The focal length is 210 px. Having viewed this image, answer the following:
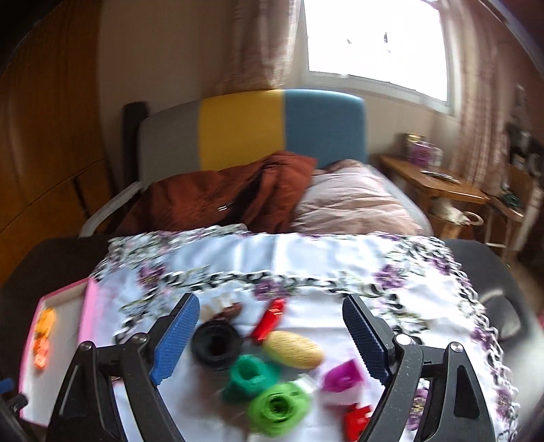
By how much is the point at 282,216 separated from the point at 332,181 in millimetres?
209

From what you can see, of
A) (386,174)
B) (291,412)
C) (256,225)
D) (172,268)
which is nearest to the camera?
(291,412)

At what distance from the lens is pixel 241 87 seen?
83.0 centimetres

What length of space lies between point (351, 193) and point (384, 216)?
117mm

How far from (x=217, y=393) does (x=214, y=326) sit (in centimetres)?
8.7

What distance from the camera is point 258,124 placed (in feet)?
2.60

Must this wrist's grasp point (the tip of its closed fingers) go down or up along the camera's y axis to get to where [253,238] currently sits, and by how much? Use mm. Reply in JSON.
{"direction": "up", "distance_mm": 34}

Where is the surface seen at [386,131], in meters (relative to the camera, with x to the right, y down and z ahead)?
(0.693, -0.636, 0.996)

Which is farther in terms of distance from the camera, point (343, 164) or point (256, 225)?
point (343, 164)

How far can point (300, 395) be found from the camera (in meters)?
0.16

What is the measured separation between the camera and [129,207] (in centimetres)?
90.4

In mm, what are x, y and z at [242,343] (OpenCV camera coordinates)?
(-28, 104, 187)

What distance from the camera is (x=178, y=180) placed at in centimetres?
76.3

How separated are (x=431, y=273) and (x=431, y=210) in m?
0.70

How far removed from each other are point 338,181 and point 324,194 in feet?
0.27

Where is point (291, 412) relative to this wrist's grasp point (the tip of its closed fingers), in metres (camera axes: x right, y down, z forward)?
(0.018, 0.126, 0.015)

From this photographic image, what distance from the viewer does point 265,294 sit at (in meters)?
0.32

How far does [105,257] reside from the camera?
39.4cm

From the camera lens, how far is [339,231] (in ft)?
1.65

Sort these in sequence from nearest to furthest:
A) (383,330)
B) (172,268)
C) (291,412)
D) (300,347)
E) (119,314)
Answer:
1. (383,330)
2. (291,412)
3. (300,347)
4. (119,314)
5. (172,268)

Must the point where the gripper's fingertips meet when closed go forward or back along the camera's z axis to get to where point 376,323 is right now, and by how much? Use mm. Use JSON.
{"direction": "back", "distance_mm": 50}

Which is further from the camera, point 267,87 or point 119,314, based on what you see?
point 267,87

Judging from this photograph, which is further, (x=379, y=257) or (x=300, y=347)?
(x=379, y=257)

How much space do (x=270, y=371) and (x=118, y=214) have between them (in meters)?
1.05

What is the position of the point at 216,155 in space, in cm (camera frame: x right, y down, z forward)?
(-23.7, -36.2, 84.4)

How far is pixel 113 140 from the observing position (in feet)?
3.43

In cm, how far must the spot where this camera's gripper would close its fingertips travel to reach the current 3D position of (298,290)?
20.0
